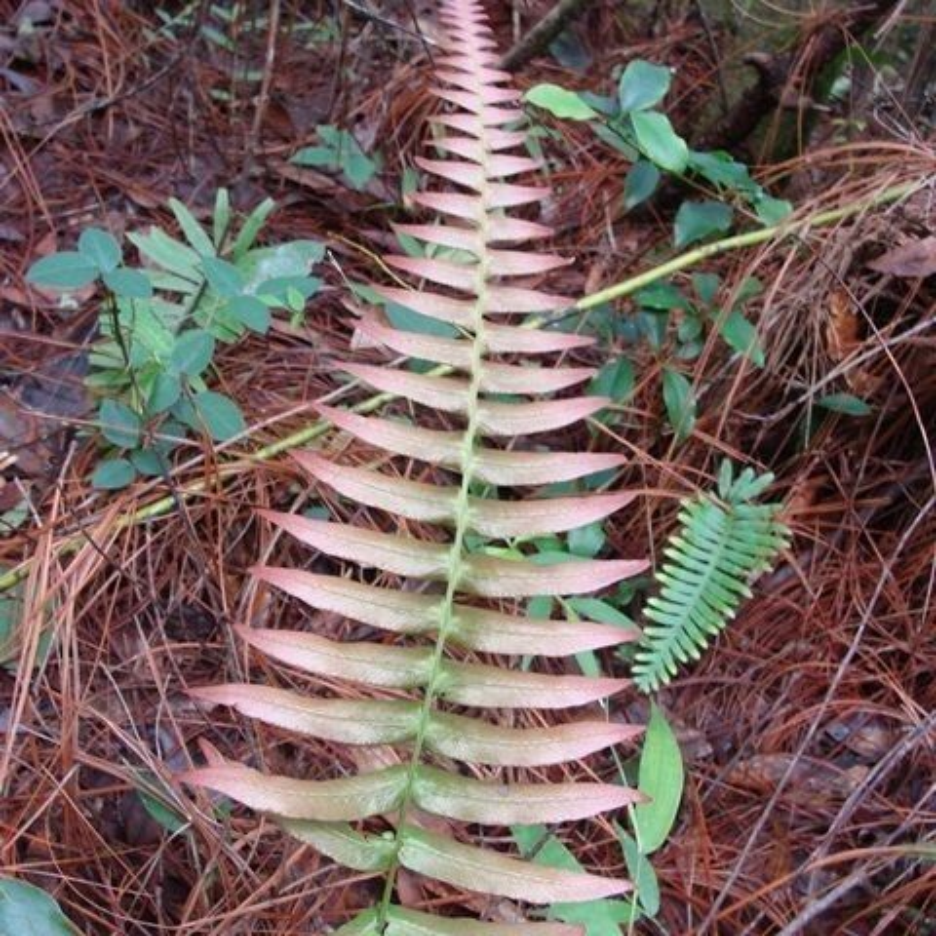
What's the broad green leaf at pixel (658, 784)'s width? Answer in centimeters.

I'd say 2.2 cm.

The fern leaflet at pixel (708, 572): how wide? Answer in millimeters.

Probably around 53 mm.

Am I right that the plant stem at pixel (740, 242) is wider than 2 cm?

No

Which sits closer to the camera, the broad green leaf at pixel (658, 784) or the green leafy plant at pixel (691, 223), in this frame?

The broad green leaf is the nearer one.

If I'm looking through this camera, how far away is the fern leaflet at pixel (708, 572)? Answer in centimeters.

About 95.3 cm.

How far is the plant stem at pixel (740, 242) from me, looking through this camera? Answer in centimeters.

Estimated at 105.1 cm.

